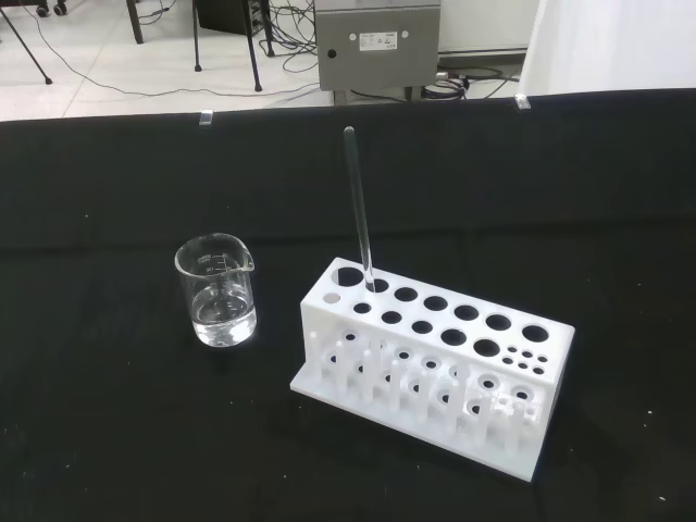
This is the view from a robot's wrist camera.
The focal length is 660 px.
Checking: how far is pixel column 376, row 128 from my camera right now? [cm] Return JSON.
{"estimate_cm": 100.7}
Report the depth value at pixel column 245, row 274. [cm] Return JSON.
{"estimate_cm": 63.2}
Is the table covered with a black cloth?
Yes, it is
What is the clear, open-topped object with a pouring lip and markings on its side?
A glass beaker
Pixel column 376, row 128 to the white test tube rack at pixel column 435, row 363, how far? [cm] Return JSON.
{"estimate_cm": 53.4}
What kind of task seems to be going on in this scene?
It looks like a lab task of handling glassware on a table.
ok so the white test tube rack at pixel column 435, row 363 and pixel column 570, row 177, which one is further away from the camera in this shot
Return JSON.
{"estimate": "pixel column 570, row 177"}
